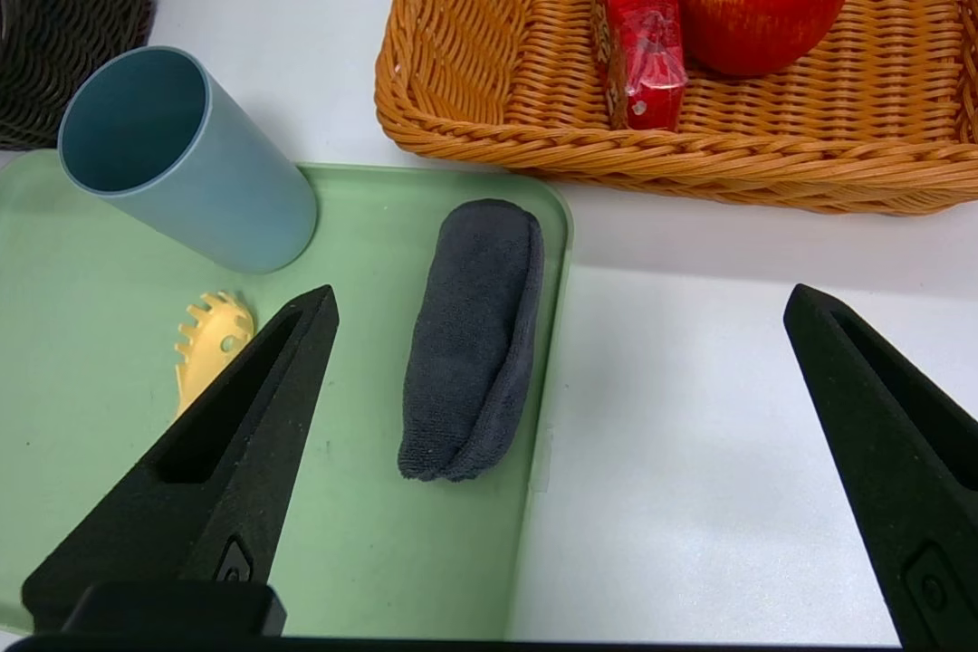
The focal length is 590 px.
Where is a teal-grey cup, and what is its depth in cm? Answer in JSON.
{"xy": [163, 148], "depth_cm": 28.8}
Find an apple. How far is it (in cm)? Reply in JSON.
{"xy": [746, 34], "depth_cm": 26.3}
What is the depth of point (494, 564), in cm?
26.8
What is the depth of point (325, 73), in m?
0.377
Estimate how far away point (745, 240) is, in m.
0.301
